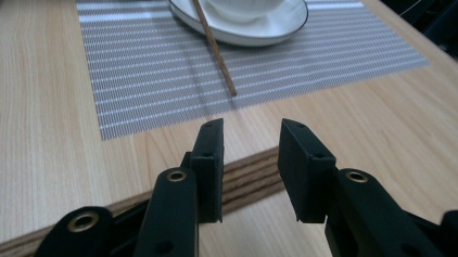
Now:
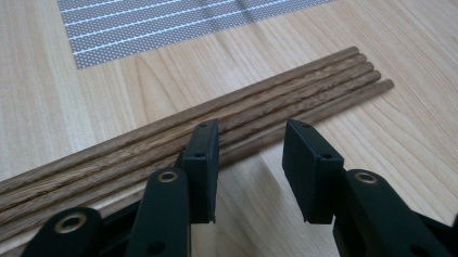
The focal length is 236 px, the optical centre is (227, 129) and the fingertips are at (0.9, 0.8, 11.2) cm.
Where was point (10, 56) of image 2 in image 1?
[53, 127]
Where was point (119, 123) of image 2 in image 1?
[130, 186]
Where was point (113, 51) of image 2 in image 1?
[129, 127]
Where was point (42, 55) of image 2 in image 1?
[77, 127]
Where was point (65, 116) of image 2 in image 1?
[90, 178]
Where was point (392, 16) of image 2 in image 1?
[340, 111]
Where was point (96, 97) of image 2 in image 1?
[113, 163]
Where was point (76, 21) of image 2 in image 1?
[104, 100]
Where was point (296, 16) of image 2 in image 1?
[269, 106]
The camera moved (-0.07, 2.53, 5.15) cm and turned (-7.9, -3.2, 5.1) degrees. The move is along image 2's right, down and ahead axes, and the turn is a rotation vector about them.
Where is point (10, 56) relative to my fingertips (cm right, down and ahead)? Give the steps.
Match in image 1: (53, 127)
Lens distortion: small
With the camera's turn undone = (53, 127) rotated by (7.9, 3.2, -5.1) degrees = (71, 109)
Parallax in x = 71 - 10 = 61 px
Pixels from centre = 71 - 227 = -156 px
Depth = (focal length · move right - pixels from centre · move ahead) / parallax = (236 · (-0.07) - (-156) · 5.15) / 61 = (-16.52 - (-803.4)) / 61 = 786.88 / 61 = 12.9 cm
Right of the camera = (x - centre x) · depth / focal length = (10 - 227) · 12.9 / 236 = -11.9 cm
Down from the camera = (y - centre y) · depth / focal length = (56 - 129) · 12.9 / 236 = -4.0 cm
Offset = (right, down, depth) - fingertips = (-11.9, -4.0, 12.9) - (0.9, 0.8, 11.2) = (-12.8, -4.8, 1.7) cm
Between the fingers? no
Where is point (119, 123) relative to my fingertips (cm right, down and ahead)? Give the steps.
Match in image 1: (130, 186)
Lens distortion: small
With the camera's turn undone = (130, 186) rotated by (7.9, 3.2, -5.1) degrees = (151, 159)
Parallax in y = 159 - 123 = 36 px
Pixels from centre = 159 - 129 = 30 px
Depth = (focal length · move down - pixels from centre · move ahead) / parallax = (236 · 2.53 - 30 · 5.15) / 36 = (597.08 - 154.5) / 36 = 442.58 / 36 = 12.3 cm
Right of the camera = (x - centre x) · depth / focal length = (119 - 227) · 12.3 / 236 = -5.6 cm
Down from the camera = (y - centre y) · depth / focal length = (123 - 129) · 12.3 / 236 = -0.3 cm
Offset = (right, down, depth) - fingertips = (-5.6, -0.3, 12.3) - (0.9, 0.8, 11.2) = (-6.5, -1.1, 1.1) cm
Between the fingers? no
